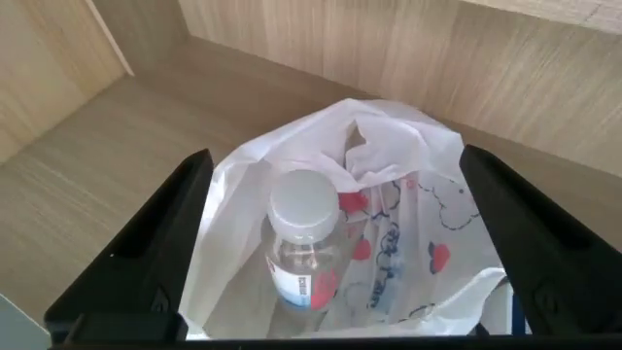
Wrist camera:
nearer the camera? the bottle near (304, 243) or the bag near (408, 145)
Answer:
The bottle is the nearer one.
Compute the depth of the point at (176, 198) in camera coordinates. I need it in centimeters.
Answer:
Its depth is about 8.9 centimeters.
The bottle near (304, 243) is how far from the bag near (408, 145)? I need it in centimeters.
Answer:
Close to 18.4 centimeters.
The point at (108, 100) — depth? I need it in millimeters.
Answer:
That's 497 millimeters.
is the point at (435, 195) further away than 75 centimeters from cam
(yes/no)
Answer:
No
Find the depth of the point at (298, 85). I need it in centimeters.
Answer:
51.9 centimeters, roughly.
